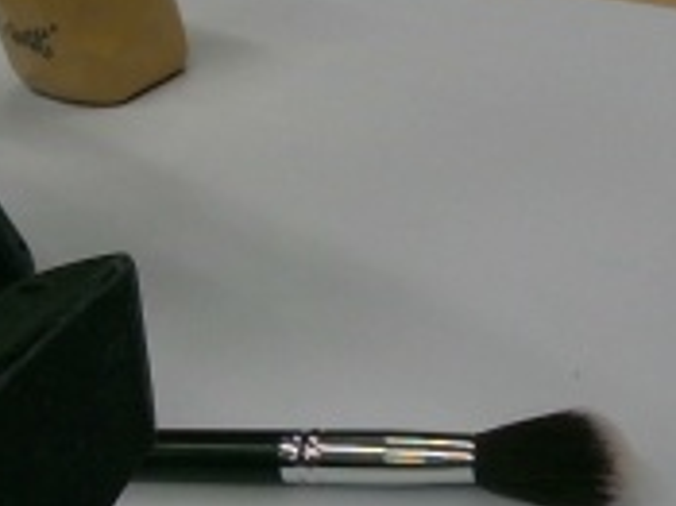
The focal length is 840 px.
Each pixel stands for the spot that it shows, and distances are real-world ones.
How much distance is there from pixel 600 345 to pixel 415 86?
186 mm

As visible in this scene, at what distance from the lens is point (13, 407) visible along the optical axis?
0.225 feet

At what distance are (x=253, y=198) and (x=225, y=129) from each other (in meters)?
0.062

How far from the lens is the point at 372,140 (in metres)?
0.340

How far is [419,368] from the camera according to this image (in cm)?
22.8

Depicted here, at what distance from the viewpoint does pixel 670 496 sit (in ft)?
0.592

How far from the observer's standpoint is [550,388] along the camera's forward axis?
0.702 ft

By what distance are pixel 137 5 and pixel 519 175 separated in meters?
0.192

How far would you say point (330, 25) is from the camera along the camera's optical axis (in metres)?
0.450

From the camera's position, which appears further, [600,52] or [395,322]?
[600,52]

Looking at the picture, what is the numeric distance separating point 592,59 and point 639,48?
0.025 m

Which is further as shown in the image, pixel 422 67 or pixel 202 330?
pixel 422 67

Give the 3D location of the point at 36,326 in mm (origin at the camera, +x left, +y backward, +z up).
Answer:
(24, -75, -6)

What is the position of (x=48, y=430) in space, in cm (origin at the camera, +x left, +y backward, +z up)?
(2.3, -7.3, -1.4)

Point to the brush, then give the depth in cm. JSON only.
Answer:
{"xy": [399, 461], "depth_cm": 19.1}

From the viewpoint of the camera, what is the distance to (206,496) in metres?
0.206

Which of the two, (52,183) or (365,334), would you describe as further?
(52,183)

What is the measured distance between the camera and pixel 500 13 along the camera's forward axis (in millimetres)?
435
